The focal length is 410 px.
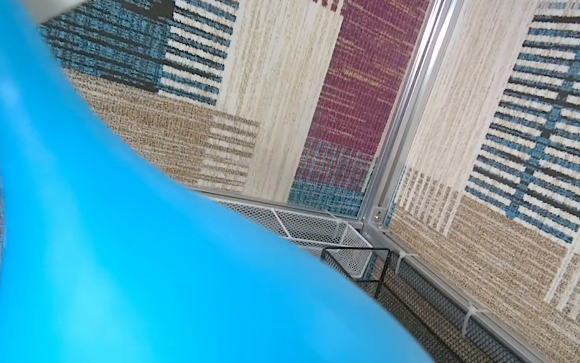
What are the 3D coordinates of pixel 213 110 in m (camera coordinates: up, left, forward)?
(0.081, 0.096, 0.558)

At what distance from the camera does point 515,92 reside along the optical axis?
51.5 cm

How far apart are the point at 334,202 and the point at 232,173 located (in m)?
0.181

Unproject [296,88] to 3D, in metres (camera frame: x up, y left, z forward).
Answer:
(0.116, -0.012, 0.593)

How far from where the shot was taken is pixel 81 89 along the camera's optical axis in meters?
0.493

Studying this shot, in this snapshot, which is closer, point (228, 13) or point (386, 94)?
point (228, 13)

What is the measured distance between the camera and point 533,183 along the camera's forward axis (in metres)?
0.471

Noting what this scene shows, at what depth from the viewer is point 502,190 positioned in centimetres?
50.7

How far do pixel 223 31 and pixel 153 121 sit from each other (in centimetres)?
13.3

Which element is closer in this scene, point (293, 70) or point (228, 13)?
point (228, 13)

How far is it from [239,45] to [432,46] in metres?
0.289

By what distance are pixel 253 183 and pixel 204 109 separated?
120mm

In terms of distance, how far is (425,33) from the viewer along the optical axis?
25.19 inches

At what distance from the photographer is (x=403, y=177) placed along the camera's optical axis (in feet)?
2.197

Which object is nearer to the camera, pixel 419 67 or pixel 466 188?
pixel 466 188

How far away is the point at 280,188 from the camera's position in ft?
2.083

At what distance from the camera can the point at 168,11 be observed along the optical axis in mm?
502

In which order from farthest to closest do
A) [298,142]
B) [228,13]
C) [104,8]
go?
[298,142] > [228,13] > [104,8]

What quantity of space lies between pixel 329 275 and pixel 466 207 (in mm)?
534

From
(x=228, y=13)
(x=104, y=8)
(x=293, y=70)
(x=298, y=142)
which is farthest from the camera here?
(x=298, y=142)

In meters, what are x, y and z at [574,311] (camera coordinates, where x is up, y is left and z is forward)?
(-0.129, -0.306, 0.409)

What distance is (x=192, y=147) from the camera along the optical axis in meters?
0.562

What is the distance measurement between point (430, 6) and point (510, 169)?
0.271 metres
